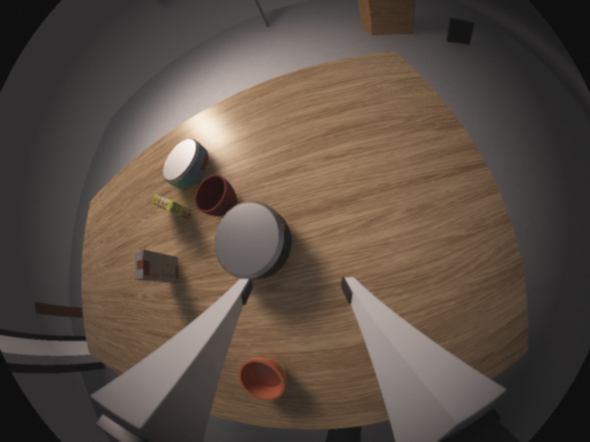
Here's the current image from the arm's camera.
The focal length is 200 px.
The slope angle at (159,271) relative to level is 90°.
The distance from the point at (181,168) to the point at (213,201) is 83 mm.
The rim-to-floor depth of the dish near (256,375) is 20 mm.
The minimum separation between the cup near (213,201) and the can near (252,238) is 10 mm.
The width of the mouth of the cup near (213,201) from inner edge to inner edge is 46 mm.
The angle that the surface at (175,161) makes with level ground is 0°.
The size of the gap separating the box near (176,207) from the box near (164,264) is 60 mm.
